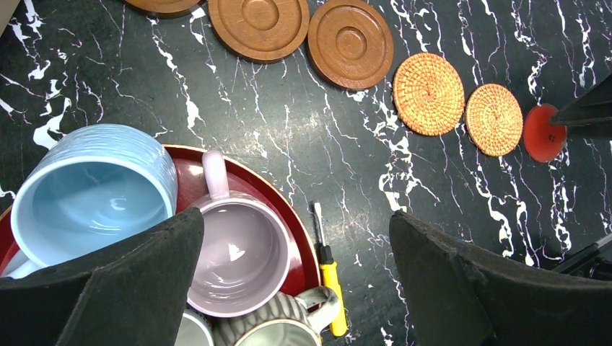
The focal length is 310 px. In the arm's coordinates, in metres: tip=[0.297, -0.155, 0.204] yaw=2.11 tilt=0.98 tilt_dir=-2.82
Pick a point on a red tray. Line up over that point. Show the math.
Red tray: at (245, 180)
Spot straight below the gripper: (259, 206)
Error right in the image ≈ -0.001 m
Error up in the image ≈ 0.024 m
Image right, in the arm's axes = (cos(yaw), sin(yaw)) = (cos(2.11), sin(2.11)) = (-0.513, 0.858)
Image up, in the arm's axes = (-sin(yaw), cos(yaw)) = (-0.858, -0.513)
Move = error right × image right + error up × image up = -0.001 × (-0.513, 0.858) + 0.024 × (-0.858, -0.513) = (-0.020, -0.013) m
New position = tip + move = (0.297, -0.155) + (-0.020, -0.013) = (0.277, -0.168) m
Length of the move = √((-0.020)² + (-0.013)²) = 0.024 m
Lined up before the move (within 0.02 m)? 0.024 ≥ 0.02, so no
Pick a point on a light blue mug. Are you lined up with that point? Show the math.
Light blue mug: at (98, 191)
Spot straight below the gripper: (259, 206)
Error right in the image ≈ -0.130 m
Error up in the image ≈ 0.013 m
Image right, in the arm's axes = (cos(yaw), sin(yaw)) = (cos(2.11), sin(2.11)) = (-0.513, 0.858)
Image up, in the arm's axes = (-sin(yaw), cos(yaw)) = (-0.858, -0.513)
Move = error right × image right + error up × image up = -0.130 × (-0.513, 0.858) + 0.013 × (-0.858, -0.513) = (0.056, -0.118) m
New position = tip + move = (0.297, -0.155) + (0.056, -0.118) = (0.353, -0.273) m
Length of the move = √(0.056² + (-0.118)²) = 0.131 m
Lined up (within 0.02 m)? 0.131 ≥ 0.02, so no
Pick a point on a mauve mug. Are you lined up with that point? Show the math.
Mauve mug: at (243, 261)
Spot straight below the gripper: (259, 206)
Error right in the image ≈ -0.006 m
Error up in the image ≈ -0.050 m
Image right, in the arm's axes = (cos(yaw), sin(yaw)) = (cos(2.11), sin(2.11)) = (-0.513, 0.858)
Image up, in the arm's axes = (-sin(yaw), cos(yaw)) = (-0.858, -0.513)
Move = error right × image right + error up × image up = -0.006 × (-0.513, 0.858) + (-0.050) × (-0.858, -0.513) = (0.046, 0.021) m
New position = tip + move = (0.297, -0.155) + (0.046, 0.021) = (0.343, -0.134) m
Length of the move = √(0.046² + 0.021²) = 0.051 m
Lined up (within 0.02 m)? 0.051 ≥ 0.02, so no
